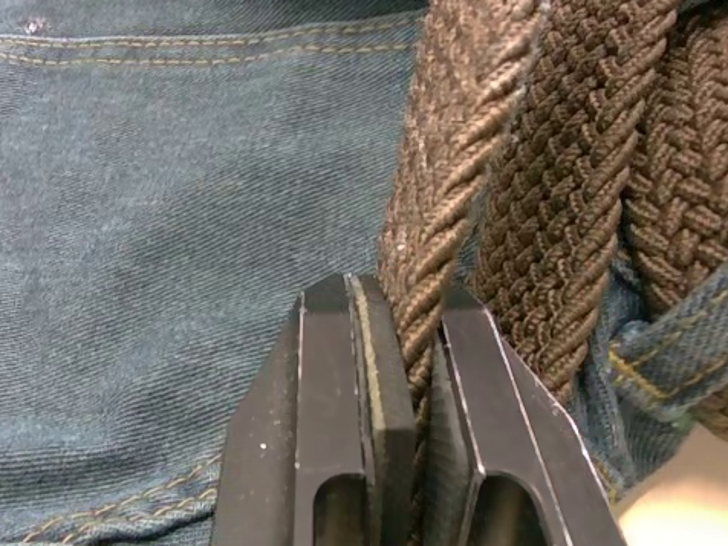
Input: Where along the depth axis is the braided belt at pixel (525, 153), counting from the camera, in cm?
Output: about 10.4cm
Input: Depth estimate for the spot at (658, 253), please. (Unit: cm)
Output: about 9.6cm
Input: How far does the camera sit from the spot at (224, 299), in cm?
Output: about 12.1cm
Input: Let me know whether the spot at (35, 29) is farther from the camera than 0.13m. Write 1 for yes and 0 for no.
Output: 1
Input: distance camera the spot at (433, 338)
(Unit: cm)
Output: about 8.0cm
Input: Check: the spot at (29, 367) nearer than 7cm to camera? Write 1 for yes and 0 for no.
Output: 0
